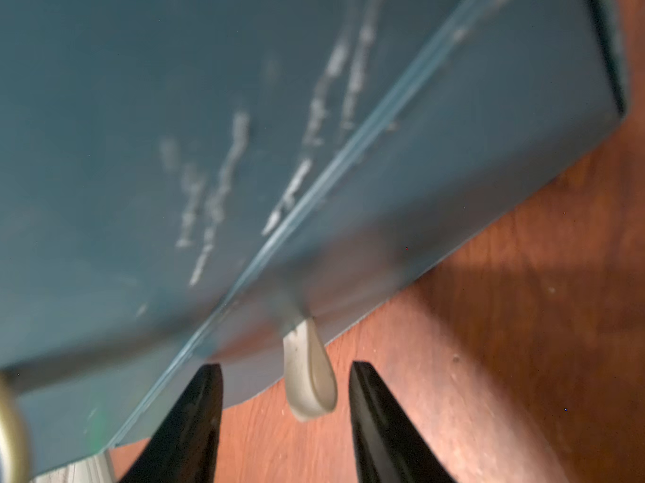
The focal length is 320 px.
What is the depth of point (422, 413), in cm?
10.4
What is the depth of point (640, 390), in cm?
6.9
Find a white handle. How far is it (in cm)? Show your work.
Pixel: (311, 380)
Edge pixels: (283, 376), (330, 363)
Span in the image = √((330 - 283)² + (376 - 363)²) = 49 px
Real span ≈ 1.4 cm
Depth = focal length · real span / span in the image = 320 · 1.4 / 49 = 9.1 cm
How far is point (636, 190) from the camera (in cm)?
7.1
